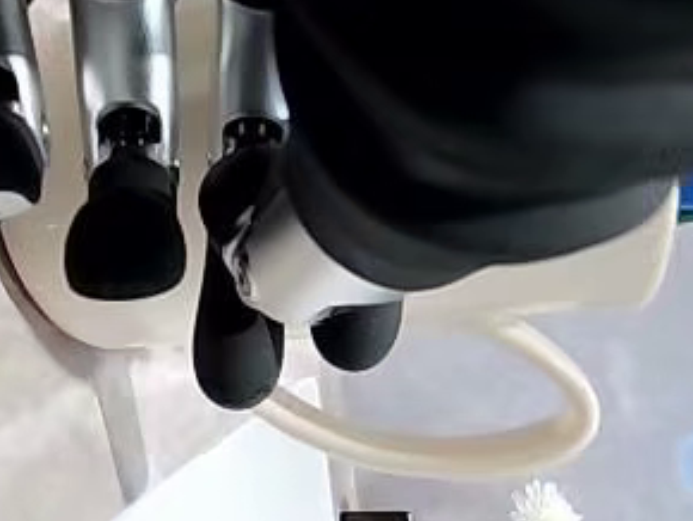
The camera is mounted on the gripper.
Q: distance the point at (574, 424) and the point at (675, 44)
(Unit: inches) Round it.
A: About 6 inches.
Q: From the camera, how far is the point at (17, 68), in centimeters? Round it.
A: About 12 centimeters.
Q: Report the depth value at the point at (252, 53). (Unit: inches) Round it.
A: About 5 inches.
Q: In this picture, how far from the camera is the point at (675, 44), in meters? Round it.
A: About 0.05 meters.
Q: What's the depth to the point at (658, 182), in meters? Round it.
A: About 0.07 meters.
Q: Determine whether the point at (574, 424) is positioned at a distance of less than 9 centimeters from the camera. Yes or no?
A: No.
